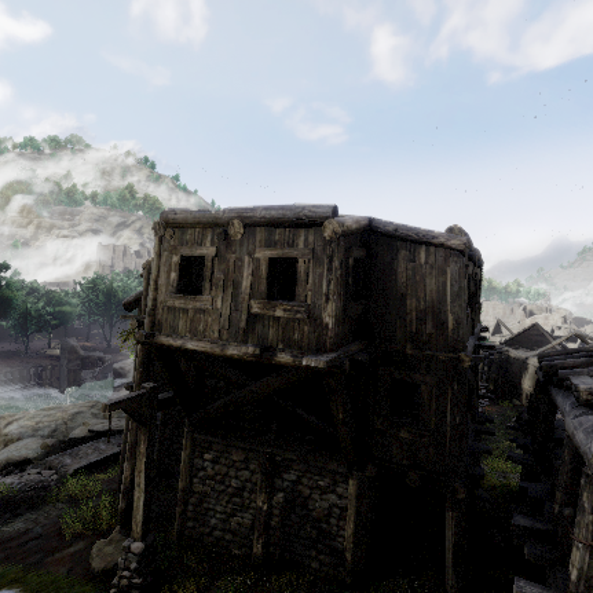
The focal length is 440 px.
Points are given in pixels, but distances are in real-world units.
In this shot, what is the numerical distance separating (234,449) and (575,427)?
8.16 m

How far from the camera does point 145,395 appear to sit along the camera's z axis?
10.2 m

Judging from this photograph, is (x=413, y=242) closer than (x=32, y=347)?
Yes

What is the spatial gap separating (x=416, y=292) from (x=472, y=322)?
186 inches

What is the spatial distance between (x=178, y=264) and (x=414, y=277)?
18.4 ft

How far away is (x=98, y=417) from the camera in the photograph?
97.2ft

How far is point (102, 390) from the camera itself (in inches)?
1934

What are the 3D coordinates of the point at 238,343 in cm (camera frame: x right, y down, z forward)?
(-124, 99, 958)

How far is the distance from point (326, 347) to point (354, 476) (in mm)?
3900

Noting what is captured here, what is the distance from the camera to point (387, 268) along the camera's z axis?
10.7 metres

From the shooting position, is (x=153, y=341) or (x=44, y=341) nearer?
(x=153, y=341)

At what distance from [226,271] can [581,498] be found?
7533 mm

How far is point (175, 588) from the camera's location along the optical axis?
10416mm

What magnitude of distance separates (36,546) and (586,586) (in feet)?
45.2

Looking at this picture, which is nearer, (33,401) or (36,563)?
(36,563)

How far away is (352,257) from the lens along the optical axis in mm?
9621

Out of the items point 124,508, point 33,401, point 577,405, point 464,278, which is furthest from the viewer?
point 33,401

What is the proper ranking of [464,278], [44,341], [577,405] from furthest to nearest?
[44,341] > [464,278] > [577,405]

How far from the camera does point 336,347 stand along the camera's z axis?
28.8 ft

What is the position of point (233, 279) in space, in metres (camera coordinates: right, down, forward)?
(-1.40, -0.38, 9.77)

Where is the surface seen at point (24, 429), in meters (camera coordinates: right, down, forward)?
(-16.43, 8.00, 27.27)

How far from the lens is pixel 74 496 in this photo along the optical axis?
17137mm

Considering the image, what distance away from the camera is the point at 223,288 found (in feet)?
32.4
